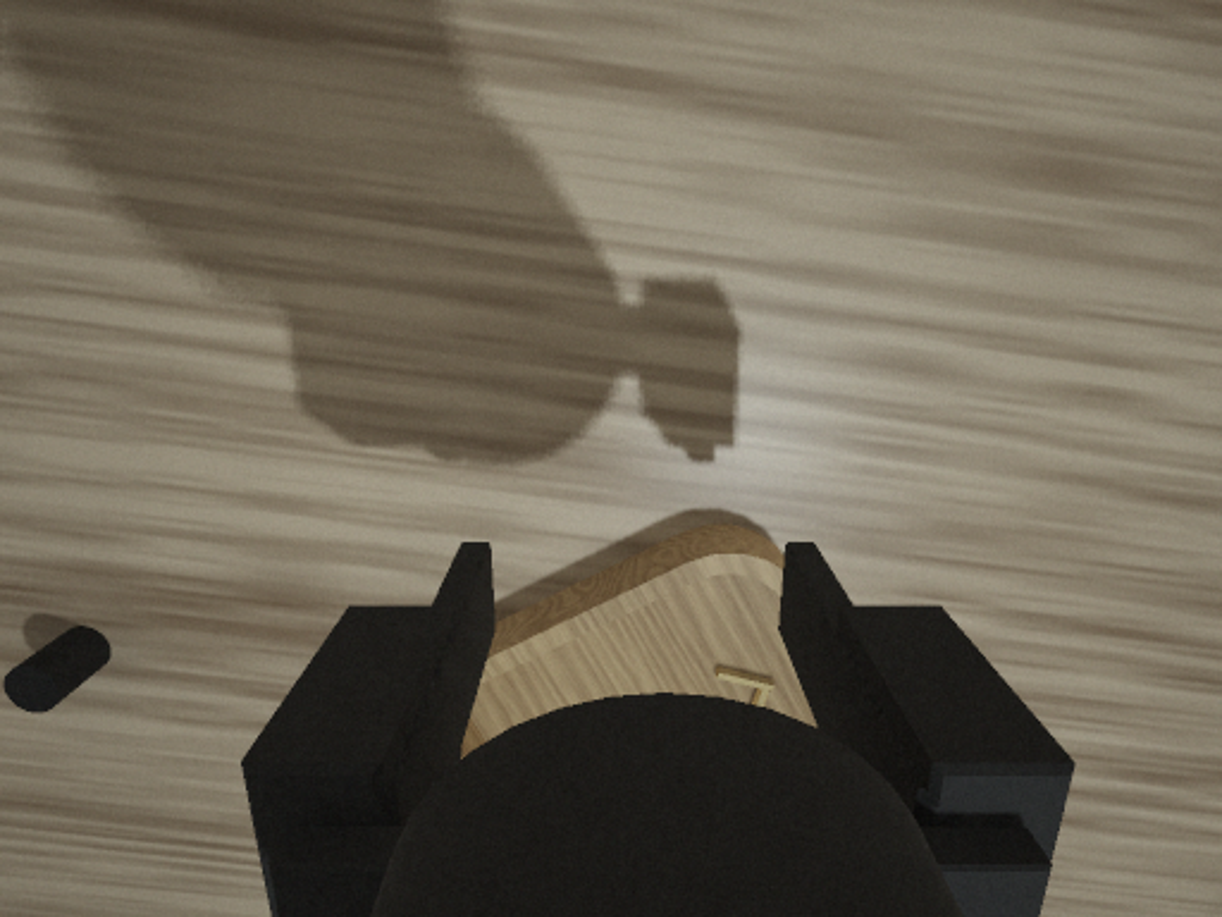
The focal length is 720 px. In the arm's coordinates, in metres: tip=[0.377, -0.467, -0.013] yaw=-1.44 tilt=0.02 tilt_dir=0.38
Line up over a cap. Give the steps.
Cap: pixel (58, 669)
Going straight down, the gripper lands at: (631, 484)
Error right in the picture ≈ -0.173 m
Error up in the picture ≈ -0.053 m
Picture right, in the arm's axes = (cos(yaw), sin(yaw)) = (cos(-1.44), sin(-1.44)) = (0.130, -0.991)
Picture up, in the arm's axes = (-sin(yaw), cos(yaw)) = (0.991, 0.130)
Move = error right × picture right + error up × picture up = -0.173 × (0.130, -0.991) + (-0.053) × (0.991, 0.130) = (-0.075, 0.165) m
Target = tip + move = (0.377, -0.467) + (-0.075, 0.165) = (0.302, -0.302) m
Length of the move = √((-0.075)² + 0.165²) = 0.181 m
Lined up already (within 0.02 m)? 0.181 ≥ 0.02, so no
